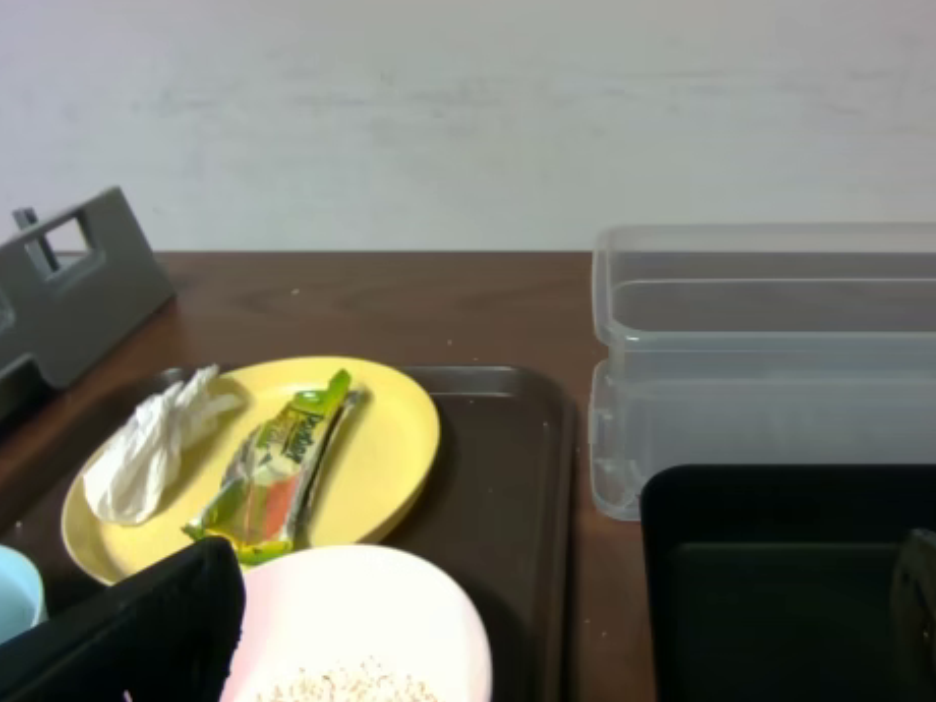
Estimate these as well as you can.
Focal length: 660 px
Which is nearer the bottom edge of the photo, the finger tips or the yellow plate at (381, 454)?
the finger tips
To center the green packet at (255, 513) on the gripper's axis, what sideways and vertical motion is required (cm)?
15.0 cm to the left, then 13.8 cm down
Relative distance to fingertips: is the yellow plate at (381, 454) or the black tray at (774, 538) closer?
the black tray
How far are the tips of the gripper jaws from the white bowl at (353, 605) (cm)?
around 18.6 cm
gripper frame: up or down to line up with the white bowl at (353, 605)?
down
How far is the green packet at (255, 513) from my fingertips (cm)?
around 27.9 cm
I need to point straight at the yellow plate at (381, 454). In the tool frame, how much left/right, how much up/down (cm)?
9.7 cm to the left, then 13.4 cm down
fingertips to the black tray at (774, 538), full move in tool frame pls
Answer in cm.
10.3 cm to the right, then 13.8 cm down, then 17.5 cm forward
